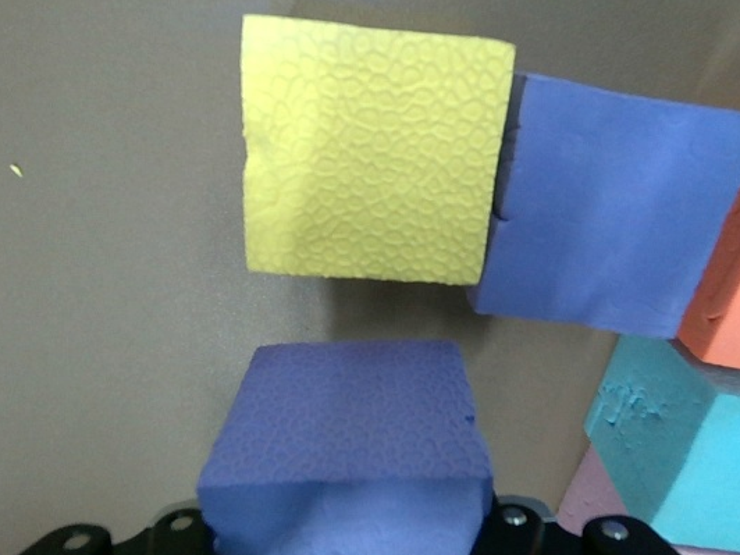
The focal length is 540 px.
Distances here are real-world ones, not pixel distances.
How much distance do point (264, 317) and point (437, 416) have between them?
0.333 feet

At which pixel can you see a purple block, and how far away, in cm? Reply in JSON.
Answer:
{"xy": [344, 459], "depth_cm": 11.7}

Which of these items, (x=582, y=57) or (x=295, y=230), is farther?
(x=582, y=57)

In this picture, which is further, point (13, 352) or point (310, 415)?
point (13, 352)

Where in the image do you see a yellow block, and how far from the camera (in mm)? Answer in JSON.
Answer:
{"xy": [372, 160], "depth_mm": 121}

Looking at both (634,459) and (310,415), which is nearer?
(310,415)

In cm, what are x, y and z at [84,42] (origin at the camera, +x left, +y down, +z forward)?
(8.9, -7.4, 17.0)

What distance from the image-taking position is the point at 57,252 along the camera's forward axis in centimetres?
19.9

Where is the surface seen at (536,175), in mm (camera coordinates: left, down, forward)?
(-39, -24, 125)

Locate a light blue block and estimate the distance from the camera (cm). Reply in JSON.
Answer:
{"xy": [707, 452], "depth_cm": 16.0}

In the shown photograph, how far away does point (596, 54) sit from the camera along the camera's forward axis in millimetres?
169

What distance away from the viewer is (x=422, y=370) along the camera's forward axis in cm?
14.5

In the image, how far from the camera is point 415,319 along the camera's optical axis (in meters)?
0.211

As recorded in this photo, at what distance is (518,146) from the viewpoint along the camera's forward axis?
0.402 feet

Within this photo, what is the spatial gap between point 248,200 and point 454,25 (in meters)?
0.092

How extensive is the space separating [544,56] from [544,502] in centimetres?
19.7

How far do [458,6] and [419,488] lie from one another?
140 mm

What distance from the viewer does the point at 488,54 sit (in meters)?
0.111

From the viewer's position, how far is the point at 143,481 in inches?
9.72

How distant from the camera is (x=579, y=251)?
133mm
